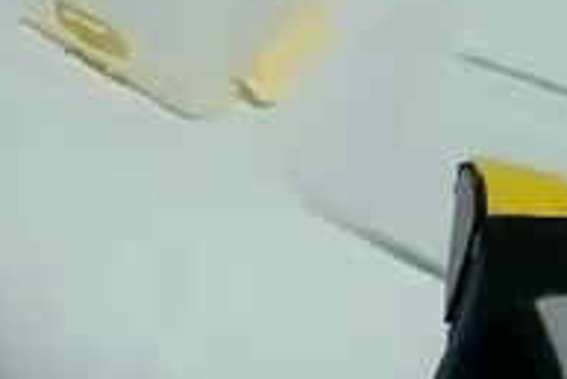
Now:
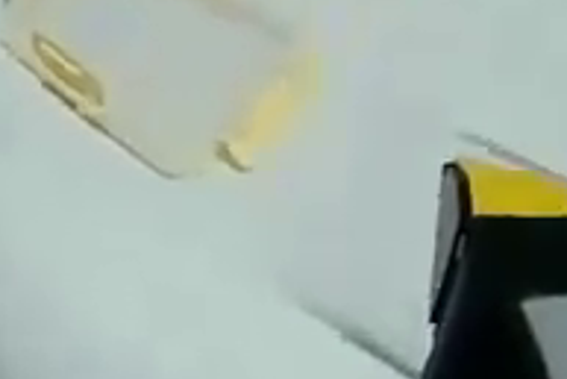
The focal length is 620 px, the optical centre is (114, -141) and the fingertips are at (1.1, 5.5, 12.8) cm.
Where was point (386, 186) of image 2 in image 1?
[402, 108]
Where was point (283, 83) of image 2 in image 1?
[294, 26]
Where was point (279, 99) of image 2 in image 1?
[291, 40]
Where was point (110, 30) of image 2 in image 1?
out of view
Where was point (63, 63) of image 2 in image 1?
[87, 24]
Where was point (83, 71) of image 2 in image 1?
[108, 30]
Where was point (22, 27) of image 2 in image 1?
out of view
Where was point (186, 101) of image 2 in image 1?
[204, 49]
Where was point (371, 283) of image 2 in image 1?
[392, 193]
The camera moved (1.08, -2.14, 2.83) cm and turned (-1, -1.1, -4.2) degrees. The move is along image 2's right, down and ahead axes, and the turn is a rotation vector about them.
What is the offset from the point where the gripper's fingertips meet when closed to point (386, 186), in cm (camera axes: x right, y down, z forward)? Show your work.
Same point in image 1: (402, 108)
Lens distortion: too large to triangulate
Depth by eye ≈ 22.7 cm
Right of the camera ≈ 12.0 cm
Down from the camera ≈ 14.4 cm
From the fingertips = (right, down, depth) - fingertips = (12.0, 14.4, 22.7) - (1.1, 5.5, 12.8) = (10.9, 8.9, 9.9) cm
Is that point where the fingertips would close? no
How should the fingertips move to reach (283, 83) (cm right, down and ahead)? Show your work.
Same point in image 1: (294, 26)
Lens distortion: too large to triangulate
Depth by eye ≈ 29.2 cm
Right of the camera ≈ 8.6 cm
Down from the camera ≈ 11.4 cm
From the fingertips = (right, down, depth) - fingertips = (8.6, 11.4, 29.2) - (1.1, 5.5, 12.8) = (7.5, 5.9, 16.4) cm
Is that point where the fingertips would close? no
